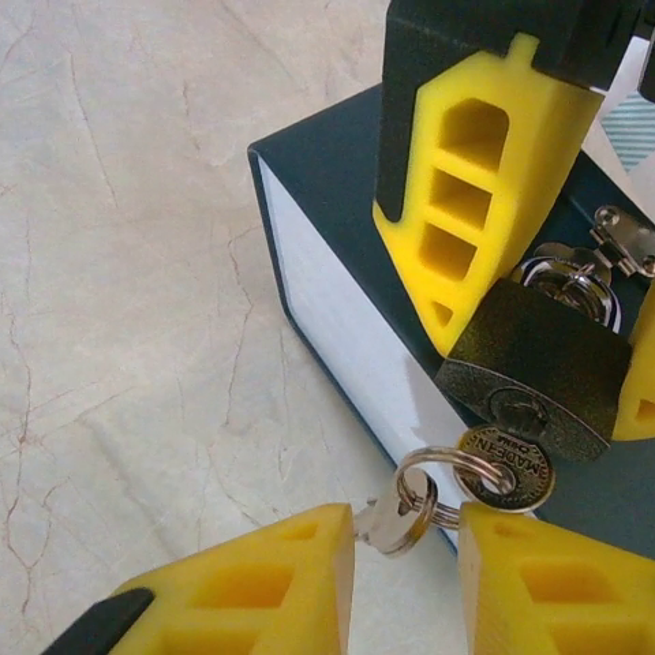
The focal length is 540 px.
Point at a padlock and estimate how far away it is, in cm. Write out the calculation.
Position in the image: (538, 366)
Opposite edges: (464, 331), (618, 409)
Apparent size = √((618 − 464)² + (409 − 331)²) = 173 px
True size ≈ 3.0 cm
Distance = focal length × true size / apparent size = 540 × 3.0 / 173 = 9.4 cm
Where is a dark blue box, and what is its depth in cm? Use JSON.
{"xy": [322, 258], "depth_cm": 14.5}
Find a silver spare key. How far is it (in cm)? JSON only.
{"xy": [393, 526], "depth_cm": 10.6}
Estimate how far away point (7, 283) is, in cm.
19.4
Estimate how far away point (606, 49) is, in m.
0.086
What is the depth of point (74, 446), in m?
0.181
